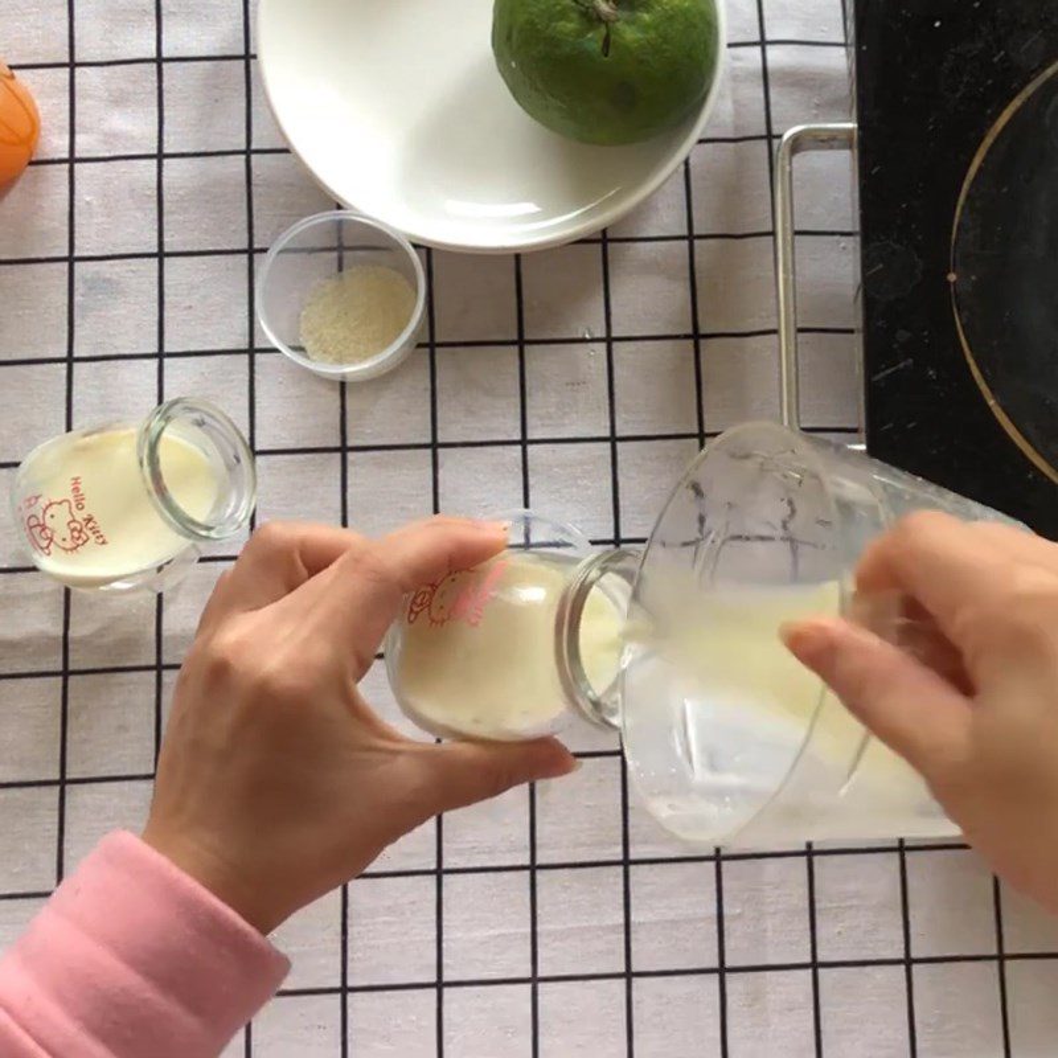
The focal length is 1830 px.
Question: Looking at the small glass bowl, how wide is it in meters? A rough figure will do. Just the number.
Answer: 0.07

